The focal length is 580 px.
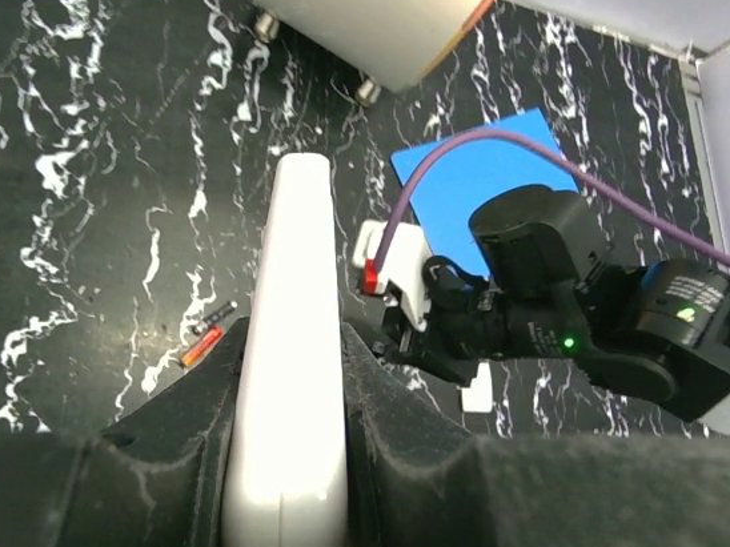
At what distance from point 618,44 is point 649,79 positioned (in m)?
0.069

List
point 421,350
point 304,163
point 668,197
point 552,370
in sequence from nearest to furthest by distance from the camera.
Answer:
point 304,163
point 421,350
point 552,370
point 668,197

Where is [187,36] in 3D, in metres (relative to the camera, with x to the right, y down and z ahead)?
(-0.175, -0.234, 0.546)

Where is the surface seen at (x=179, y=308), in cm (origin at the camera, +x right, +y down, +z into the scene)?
(-16.0, 3.0, 48.1)

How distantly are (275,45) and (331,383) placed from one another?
22.43 inches

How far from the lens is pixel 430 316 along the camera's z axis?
44.1 cm

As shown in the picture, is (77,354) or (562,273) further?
(77,354)

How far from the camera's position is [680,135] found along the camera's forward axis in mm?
879

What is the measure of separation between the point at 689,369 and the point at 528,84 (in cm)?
51.8

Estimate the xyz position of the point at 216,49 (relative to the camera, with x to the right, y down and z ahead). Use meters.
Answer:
(-0.149, -0.224, 0.558)

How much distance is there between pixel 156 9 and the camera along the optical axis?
537mm

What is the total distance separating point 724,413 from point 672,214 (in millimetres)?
558

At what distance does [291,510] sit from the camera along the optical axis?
0.239ft

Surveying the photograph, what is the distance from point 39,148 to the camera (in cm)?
45.6

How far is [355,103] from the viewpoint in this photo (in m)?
0.621

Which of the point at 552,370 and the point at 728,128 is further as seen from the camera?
the point at 728,128

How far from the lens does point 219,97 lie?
547 mm

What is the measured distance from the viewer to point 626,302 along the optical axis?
0.376m

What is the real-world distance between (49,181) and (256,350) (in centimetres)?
44.4

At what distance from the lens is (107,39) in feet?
1.662

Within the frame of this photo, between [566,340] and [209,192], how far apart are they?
0.326 m

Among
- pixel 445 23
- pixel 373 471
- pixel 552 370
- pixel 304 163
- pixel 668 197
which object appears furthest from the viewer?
pixel 668 197
